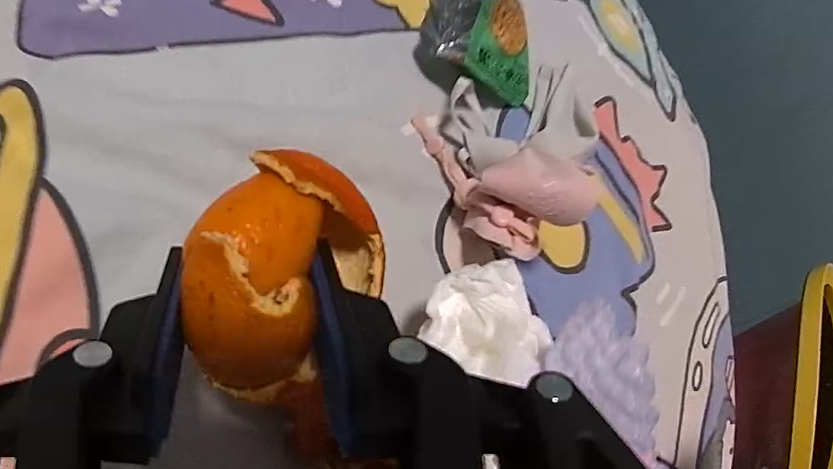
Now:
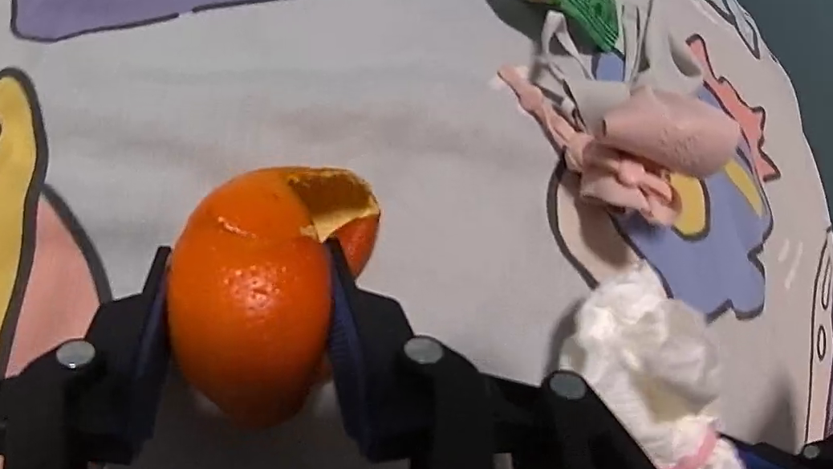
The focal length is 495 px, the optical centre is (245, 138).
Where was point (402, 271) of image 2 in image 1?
hidden
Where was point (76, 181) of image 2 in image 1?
[70, 181]
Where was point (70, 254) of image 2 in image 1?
[63, 235]
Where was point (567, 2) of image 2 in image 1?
[478, 69]
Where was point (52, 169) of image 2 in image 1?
[50, 169]
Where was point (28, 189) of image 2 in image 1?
[31, 182]
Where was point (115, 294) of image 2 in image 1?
[98, 268]
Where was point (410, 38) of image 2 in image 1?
[341, 86]
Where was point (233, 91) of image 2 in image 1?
[196, 118]
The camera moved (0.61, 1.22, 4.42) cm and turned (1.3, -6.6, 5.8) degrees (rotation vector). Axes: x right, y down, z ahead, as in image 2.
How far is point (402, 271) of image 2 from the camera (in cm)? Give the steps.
Same point in image 1: hidden, so can't triangulate
Depth by eye ≈ 12.6 cm
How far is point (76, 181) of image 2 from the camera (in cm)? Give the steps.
Same point in image 1: (70, 181)
Lens distortion: small
Without the rotation = (70, 181) rotated by (-1.3, 6.6, -5.8) degrees = (137, 205)
Shift in x = 137 - 76 = 61 px
Pixels from centre = 137 - 245 = -108 px
Depth = (focal length * move right - pixels from centre * move ahead) / shift = (495 * 0.61 - (-108) * 4.42) / 61 = (301.95 - (-477.36)) / 61 = 779.31 / 61 = 12.8 cm
